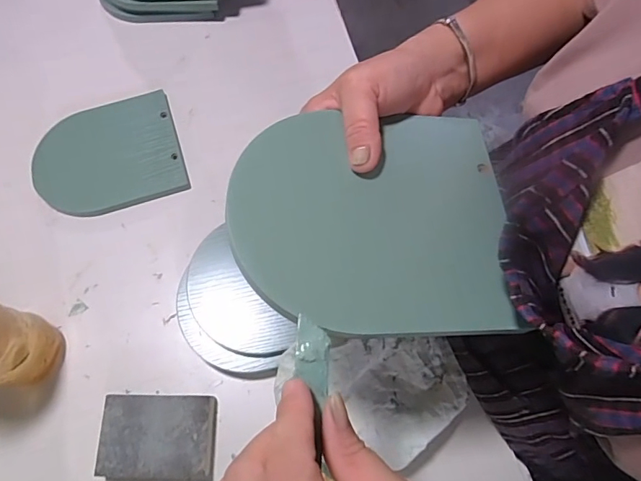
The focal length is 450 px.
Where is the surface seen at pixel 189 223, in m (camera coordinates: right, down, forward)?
(-0.151, -0.019, 0.509)

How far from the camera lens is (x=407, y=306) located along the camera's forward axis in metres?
0.242

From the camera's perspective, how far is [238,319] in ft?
1.414

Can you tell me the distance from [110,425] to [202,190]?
261 millimetres

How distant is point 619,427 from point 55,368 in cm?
46.5

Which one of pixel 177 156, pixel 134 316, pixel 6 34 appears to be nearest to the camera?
pixel 134 316

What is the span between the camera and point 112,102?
21.86 inches

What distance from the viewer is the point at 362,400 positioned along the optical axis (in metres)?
0.406

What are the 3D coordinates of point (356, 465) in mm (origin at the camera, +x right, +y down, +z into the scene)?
(15, 98, 199)

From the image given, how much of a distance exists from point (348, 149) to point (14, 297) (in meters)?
0.416

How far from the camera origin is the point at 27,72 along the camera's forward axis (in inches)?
23.31

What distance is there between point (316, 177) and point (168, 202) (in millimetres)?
305

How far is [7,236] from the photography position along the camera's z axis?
0.492m

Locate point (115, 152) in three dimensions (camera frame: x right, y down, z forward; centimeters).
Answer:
(-24.8, -10.6, 52.6)

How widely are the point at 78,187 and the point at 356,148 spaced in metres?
0.389

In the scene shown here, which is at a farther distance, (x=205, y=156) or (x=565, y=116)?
(x=205, y=156)

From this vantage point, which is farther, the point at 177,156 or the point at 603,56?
the point at 177,156

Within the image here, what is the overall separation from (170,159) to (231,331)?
0.230 metres

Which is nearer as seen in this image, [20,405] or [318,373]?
[318,373]

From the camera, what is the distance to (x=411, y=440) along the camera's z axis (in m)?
0.391

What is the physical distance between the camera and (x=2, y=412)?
1.391 feet

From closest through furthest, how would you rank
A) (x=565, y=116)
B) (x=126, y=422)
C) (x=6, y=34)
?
(x=565, y=116)
(x=126, y=422)
(x=6, y=34)

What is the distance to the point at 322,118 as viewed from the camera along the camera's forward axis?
278mm
